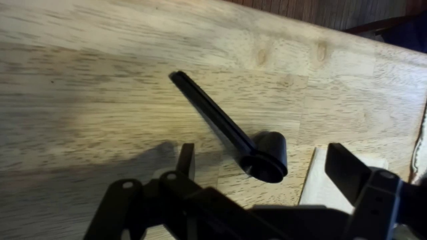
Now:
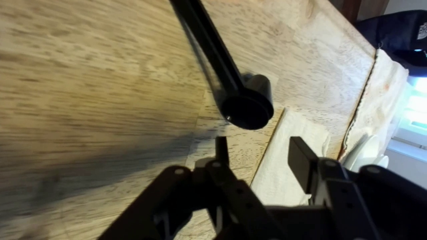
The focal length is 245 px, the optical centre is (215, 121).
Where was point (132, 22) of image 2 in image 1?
[145, 121]
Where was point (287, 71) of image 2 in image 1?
[309, 113]
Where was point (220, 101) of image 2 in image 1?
[238, 159]
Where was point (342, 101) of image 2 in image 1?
[396, 122]
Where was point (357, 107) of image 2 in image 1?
[422, 123]
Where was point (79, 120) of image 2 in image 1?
hidden
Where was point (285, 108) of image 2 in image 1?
[315, 148]
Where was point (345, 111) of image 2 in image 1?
[403, 132]
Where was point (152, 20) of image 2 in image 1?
[161, 114]
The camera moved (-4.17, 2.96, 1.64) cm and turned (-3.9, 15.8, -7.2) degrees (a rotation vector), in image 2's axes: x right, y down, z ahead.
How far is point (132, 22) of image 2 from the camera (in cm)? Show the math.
In image 1: (145, 121)
Lens distortion: small
With the camera's turn undone = (145, 121) rotated by (3.9, -15.8, 7.2) degrees = (65, 89)
Disparity in x = 65 − 132 = -67 px
Pixels from centre = 65 − 215 = -150 px
Depth = (focal length × move right − pixels from centre × move ahead) ÷ disparity = (245 × (-4.17) − (-150) × 1.64) ÷ (-67) = (-1021.65 − (-246)) ÷ (-67) = -775.65 ÷ (-67) = 11.6 cm
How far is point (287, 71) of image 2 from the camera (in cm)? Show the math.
In image 1: (309, 113)
Lens distortion: small
With the camera's turn undone = (309, 113) rotated by (3.9, -15.8, 7.2) degrees = (239, 104)
Disparity in x = 239 − 287 = -48 px
Pixels from centre = 239 − 215 = 24 px
Depth = (focal length × move right − pixels from centre × move ahead) ÷ disparity = (245 × (-4.17) − 24 × 1.64) ÷ (-48) = (-1021.65 − 39.36) ÷ (-48) = -1061.01 ÷ (-48) = 22.1 cm
